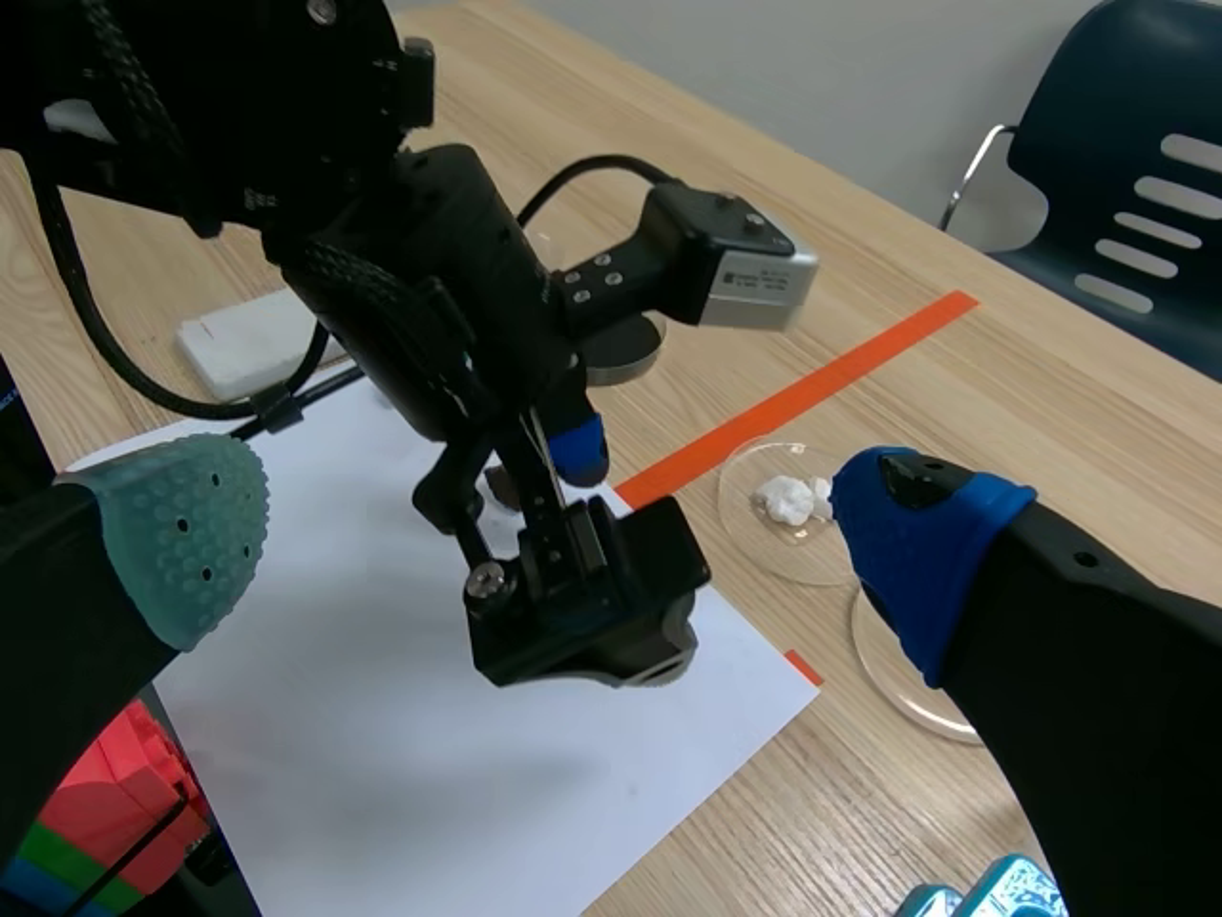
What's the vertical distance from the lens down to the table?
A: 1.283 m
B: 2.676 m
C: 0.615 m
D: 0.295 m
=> D: 0.295 m
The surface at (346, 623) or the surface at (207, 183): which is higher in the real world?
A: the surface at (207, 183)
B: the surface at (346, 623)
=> A: the surface at (207, 183)
